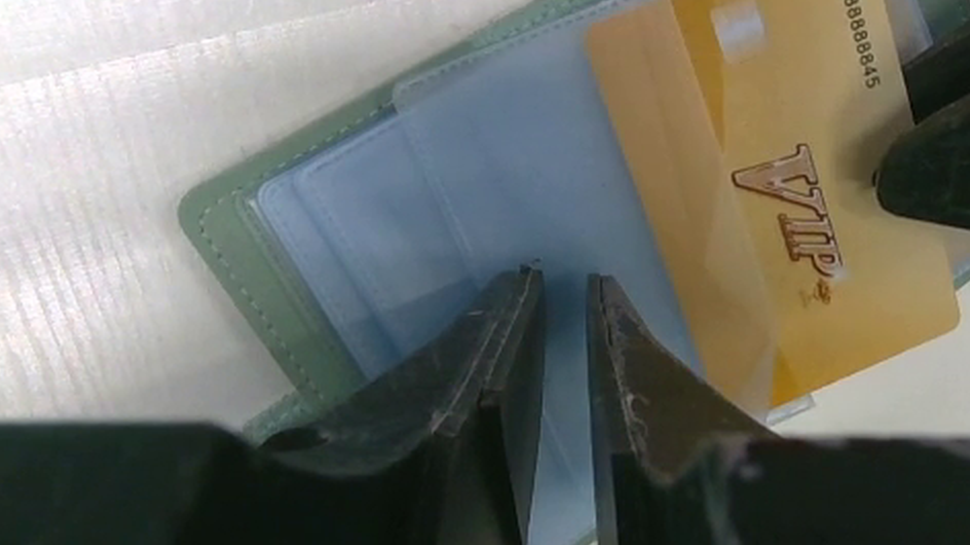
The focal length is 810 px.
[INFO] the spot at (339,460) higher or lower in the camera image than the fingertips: lower
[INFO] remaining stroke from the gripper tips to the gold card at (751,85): 27mm
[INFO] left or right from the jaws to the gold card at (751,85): right
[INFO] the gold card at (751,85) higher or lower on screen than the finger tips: higher
